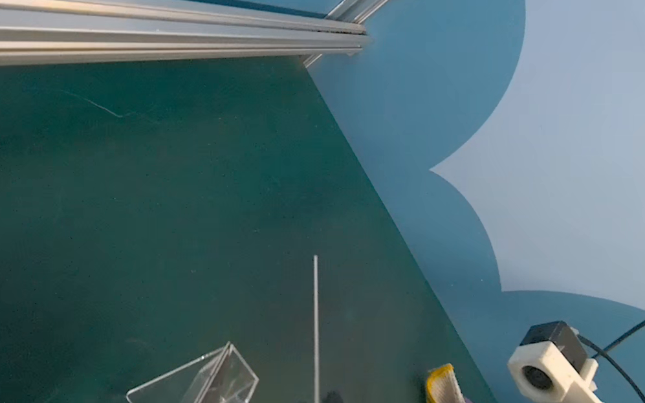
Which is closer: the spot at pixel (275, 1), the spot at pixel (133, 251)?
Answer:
spot at pixel (133, 251)
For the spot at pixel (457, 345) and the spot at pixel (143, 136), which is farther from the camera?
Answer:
spot at pixel (457, 345)
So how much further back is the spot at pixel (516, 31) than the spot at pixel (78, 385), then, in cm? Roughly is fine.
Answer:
35
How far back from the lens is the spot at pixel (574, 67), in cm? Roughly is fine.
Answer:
58
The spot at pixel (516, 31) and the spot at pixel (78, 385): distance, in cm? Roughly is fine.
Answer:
62
